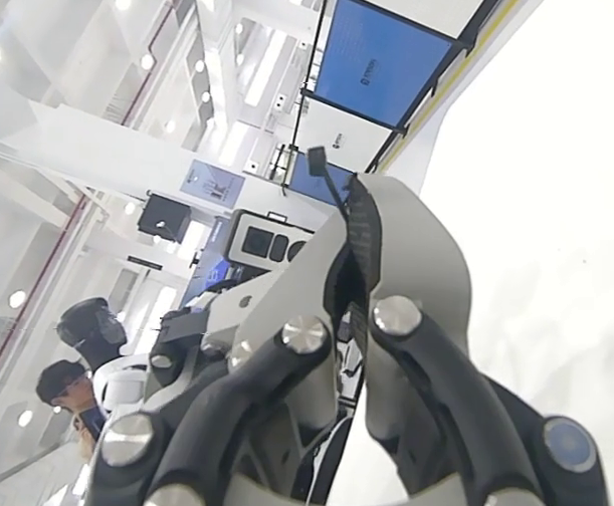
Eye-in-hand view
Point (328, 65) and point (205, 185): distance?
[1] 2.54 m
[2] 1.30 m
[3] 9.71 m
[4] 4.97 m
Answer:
[1]
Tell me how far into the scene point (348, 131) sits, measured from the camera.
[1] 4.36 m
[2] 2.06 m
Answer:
[1]
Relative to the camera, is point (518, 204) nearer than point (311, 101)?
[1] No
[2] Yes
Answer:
[2]
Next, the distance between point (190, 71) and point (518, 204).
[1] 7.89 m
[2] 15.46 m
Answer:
[1]
